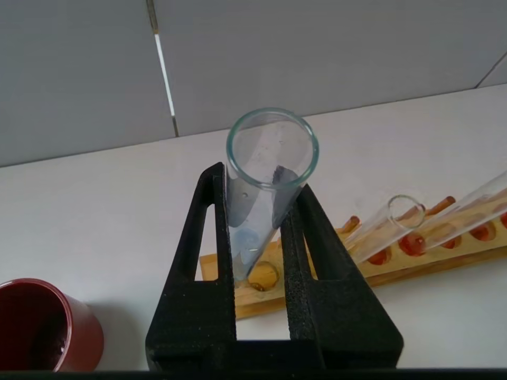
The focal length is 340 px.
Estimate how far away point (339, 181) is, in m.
0.392
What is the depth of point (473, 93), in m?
0.454
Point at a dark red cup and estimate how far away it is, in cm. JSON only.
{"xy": [28, 329], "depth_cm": 29.5}
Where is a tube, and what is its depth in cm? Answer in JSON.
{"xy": [396, 219], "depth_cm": 16.7}
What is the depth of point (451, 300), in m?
0.328
